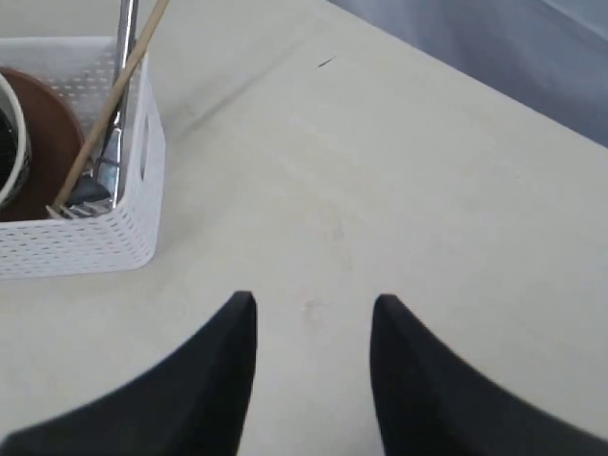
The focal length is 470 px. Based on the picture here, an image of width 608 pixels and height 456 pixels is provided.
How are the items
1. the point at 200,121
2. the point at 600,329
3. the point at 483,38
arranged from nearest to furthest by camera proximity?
the point at 600,329, the point at 200,121, the point at 483,38

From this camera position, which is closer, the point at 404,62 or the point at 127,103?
the point at 127,103

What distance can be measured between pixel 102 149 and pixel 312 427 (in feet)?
0.773

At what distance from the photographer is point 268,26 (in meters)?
0.470

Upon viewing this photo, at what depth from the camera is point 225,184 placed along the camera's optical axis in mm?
385

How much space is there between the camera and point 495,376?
318 millimetres

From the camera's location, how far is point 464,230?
367mm

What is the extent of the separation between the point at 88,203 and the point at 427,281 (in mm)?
243

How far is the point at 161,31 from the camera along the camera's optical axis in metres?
0.466

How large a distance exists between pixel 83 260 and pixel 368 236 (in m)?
0.204

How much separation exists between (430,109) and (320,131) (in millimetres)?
101

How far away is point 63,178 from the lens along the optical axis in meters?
0.331

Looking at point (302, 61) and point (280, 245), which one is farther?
point (302, 61)

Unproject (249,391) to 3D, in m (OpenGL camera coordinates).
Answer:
(-0.013, -0.038, -0.114)

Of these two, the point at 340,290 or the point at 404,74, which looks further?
the point at 404,74

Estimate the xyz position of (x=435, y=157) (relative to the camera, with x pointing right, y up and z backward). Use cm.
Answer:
(11.0, 6.0, -39.8)

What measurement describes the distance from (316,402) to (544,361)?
0.154 meters

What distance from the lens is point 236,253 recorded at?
35.7 centimetres

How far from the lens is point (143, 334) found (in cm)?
33.0

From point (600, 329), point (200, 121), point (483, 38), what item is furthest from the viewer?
point (483, 38)

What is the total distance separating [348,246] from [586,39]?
0.450m

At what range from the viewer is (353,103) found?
0.425 m

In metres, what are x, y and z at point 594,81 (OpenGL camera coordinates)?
(0.365, 0.185, -0.596)
